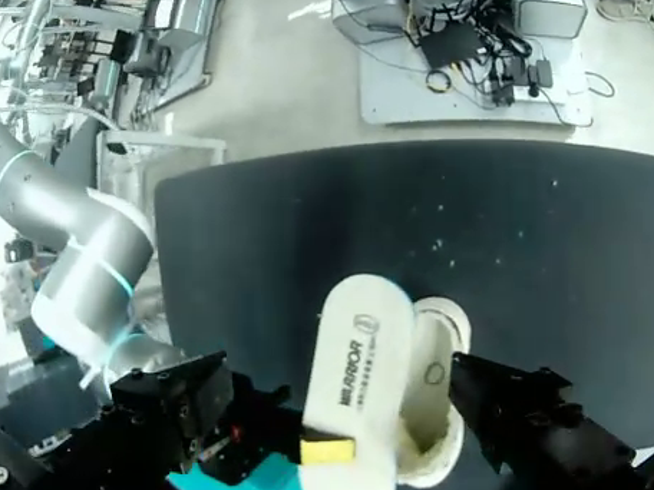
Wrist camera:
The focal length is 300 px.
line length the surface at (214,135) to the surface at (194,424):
165.0 cm
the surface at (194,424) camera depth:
7.2 cm
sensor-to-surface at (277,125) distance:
125.8 cm
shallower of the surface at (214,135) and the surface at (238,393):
The surface at (238,393)
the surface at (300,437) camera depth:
19.6 cm
